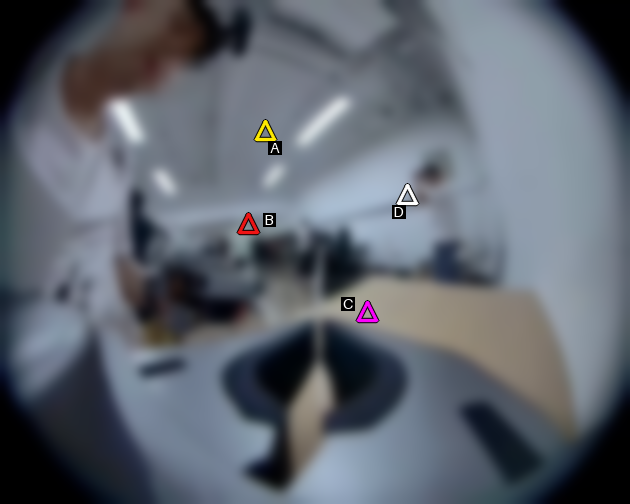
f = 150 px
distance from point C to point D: 8.6 ft
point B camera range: 18.4 ft
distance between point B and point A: 12.7 ft
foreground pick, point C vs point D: Point C
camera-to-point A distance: 8.2 ft
